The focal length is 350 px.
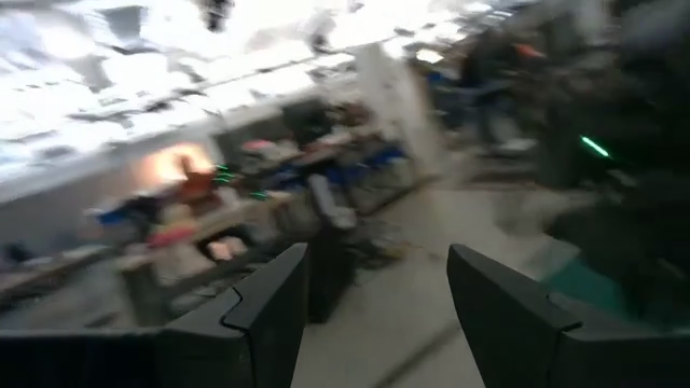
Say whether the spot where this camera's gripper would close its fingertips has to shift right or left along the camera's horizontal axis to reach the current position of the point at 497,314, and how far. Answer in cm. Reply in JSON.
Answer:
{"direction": "right", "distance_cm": 2.3}

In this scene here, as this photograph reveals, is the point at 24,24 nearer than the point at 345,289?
No

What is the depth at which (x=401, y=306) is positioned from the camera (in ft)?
7.228

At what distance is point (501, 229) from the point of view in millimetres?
2731

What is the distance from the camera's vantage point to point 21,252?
13.476ft

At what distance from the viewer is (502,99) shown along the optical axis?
4.254 metres

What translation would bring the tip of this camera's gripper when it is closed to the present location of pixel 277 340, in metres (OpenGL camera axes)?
(-0.025, -0.011, 0.037)

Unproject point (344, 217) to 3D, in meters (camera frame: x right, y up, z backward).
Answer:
(-0.039, -0.215, -3.772)

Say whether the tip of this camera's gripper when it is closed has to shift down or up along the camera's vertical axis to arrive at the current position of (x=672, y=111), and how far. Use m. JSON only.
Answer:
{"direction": "up", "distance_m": 0.082}

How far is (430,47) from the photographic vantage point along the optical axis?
4971 millimetres

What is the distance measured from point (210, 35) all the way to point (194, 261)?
100.29 inches

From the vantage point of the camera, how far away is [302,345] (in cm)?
216.9

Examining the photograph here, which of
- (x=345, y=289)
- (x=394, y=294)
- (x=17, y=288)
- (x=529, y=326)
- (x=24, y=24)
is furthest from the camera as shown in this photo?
(x=17, y=288)

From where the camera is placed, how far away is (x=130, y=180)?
13.605 feet

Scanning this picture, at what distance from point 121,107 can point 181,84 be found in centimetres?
72.1

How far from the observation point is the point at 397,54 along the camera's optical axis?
4962 mm

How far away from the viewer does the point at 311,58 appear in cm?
463.7

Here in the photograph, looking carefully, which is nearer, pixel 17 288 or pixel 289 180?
pixel 289 180

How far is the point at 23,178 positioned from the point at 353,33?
4379mm

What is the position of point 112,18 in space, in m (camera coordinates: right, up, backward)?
(-2.230, 1.690, -3.270)

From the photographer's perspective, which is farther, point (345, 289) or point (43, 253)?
point (43, 253)

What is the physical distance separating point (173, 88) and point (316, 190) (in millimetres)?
2137

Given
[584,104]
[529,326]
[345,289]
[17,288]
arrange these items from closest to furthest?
[529,326] → [584,104] → [345,289] → [17,288]

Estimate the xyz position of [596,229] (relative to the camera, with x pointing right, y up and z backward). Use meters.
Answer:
(0.200, -0.026, -0.278)

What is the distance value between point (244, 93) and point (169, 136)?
1.020m

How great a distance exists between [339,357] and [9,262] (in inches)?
177.56

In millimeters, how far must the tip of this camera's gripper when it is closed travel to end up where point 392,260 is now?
2849
